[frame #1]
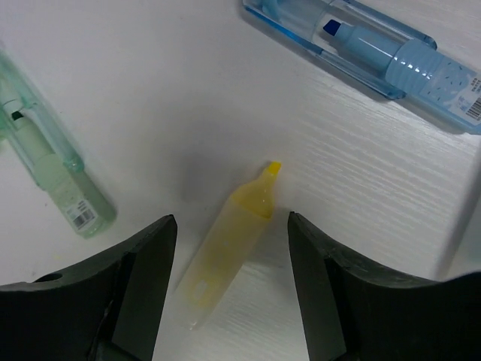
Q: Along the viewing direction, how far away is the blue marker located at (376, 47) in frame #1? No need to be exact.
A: 0.12 meters.
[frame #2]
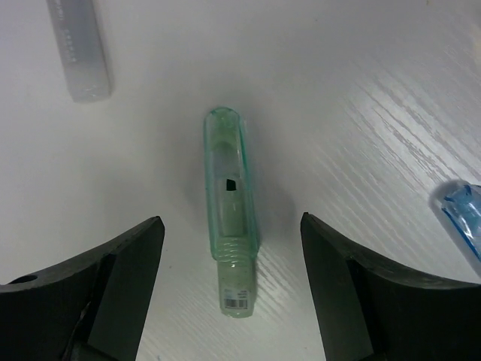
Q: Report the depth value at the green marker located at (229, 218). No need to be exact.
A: 0.16 meters.
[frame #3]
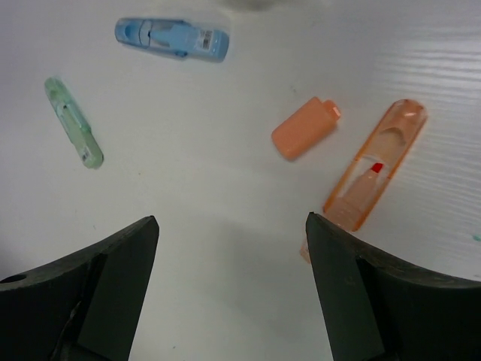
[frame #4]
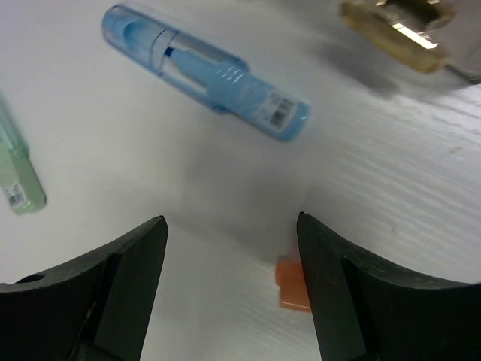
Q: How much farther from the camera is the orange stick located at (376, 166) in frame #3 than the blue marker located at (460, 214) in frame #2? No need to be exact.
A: 0.04 meters.
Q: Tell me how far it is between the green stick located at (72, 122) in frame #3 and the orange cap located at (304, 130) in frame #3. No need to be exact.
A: 0.27 meters.
